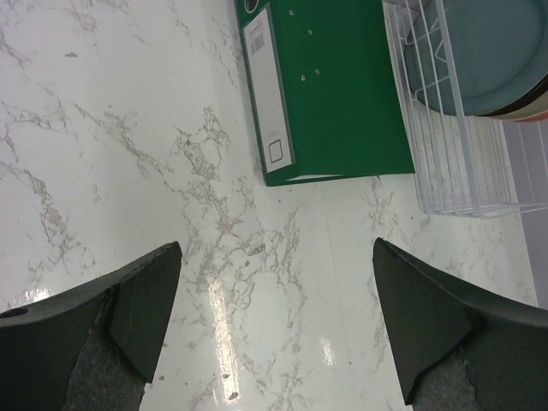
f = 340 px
**The white grey-veined marble worktop located at x=128, y=128 — depth? Answer in cm. Use a full sentence. Answer 'null' if you can't see it.**
The camera is separated from the white grey-veined marble worktop located at x=128, y=128 by 36.6cm.

**Quick one: depth of the spot at x=457, y=224? Answer in cm. Use a full sentence.**
The spot at x=457, y=224 has a depth from the camera of 61.2cm.

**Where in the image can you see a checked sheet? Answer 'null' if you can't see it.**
null

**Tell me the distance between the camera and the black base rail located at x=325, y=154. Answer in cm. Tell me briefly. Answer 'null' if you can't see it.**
null

